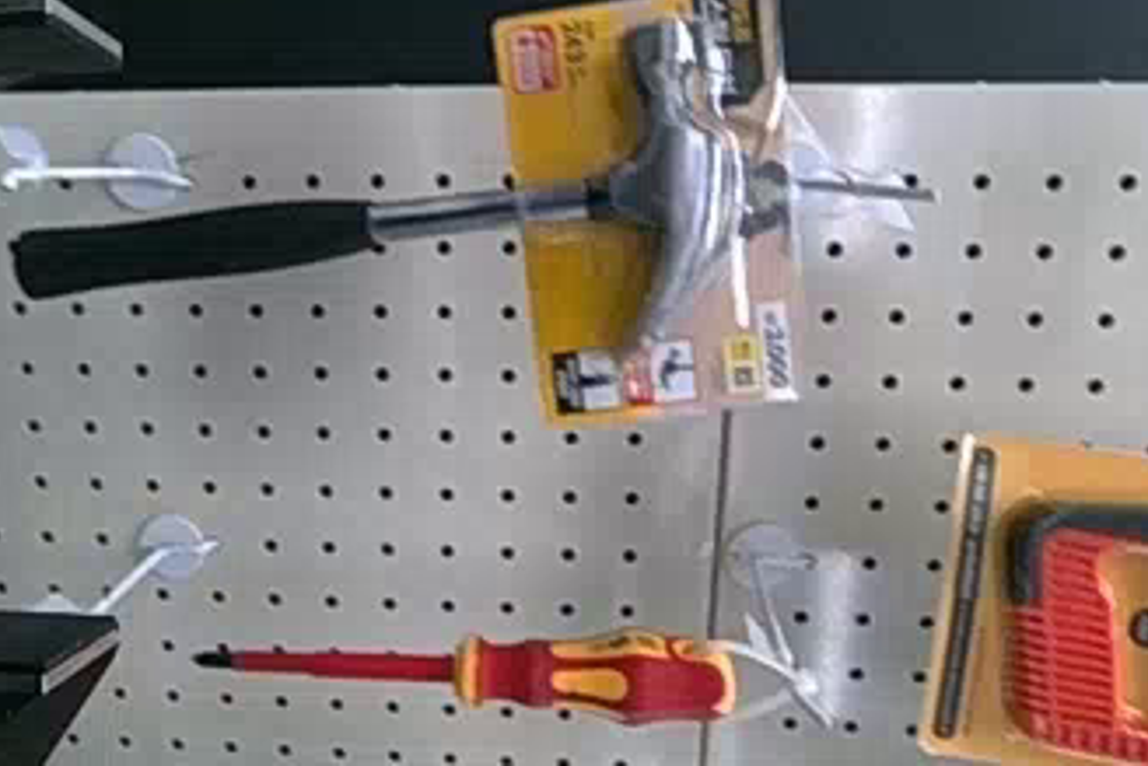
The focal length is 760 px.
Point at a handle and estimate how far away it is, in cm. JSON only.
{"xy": [243, 239], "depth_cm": 26.2}
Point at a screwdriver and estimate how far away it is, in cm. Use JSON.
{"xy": [638, 676], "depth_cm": 26.6}
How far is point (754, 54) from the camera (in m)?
0.249
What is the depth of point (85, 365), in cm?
36.9
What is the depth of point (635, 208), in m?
0.241
